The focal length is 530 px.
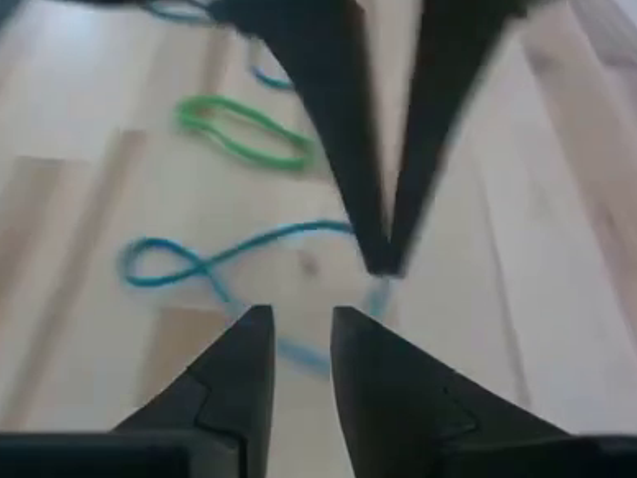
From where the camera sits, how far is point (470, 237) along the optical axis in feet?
0.779

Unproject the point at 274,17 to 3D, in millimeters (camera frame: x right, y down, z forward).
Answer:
(-9, -47, 113)

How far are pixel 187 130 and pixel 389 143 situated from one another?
0.335 ft

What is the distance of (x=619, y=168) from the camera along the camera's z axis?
0.903 feet

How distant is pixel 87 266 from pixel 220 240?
0.055 meters

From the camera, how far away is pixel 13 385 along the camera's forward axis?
173 mm

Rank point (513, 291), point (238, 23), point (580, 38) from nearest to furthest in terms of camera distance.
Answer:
1. point (238, 23)
2. point (513, 291)
3. point (580, 38)

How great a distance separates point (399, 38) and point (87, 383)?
0.270 m

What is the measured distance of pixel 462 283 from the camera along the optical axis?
221 millimetres

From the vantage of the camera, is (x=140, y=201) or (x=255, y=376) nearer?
(x=255, y=376)

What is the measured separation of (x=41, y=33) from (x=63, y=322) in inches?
8.34

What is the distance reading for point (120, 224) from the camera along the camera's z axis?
0.222 meters

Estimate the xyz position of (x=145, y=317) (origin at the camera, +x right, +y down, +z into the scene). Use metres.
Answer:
(-0.065, 0.030, 0.195)

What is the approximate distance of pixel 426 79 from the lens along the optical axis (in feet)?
0.400

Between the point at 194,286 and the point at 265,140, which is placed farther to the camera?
the point at 265,140

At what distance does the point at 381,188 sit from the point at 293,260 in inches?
3.57

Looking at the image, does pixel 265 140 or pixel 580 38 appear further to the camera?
pixel 580 38

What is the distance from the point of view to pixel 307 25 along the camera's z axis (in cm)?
11.4

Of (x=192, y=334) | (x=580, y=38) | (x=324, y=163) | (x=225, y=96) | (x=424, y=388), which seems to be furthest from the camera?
(x=580, y=38)

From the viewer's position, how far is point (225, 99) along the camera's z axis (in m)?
0.279

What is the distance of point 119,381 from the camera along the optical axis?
178 mm

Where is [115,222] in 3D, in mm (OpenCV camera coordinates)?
(-88, -7, 222)
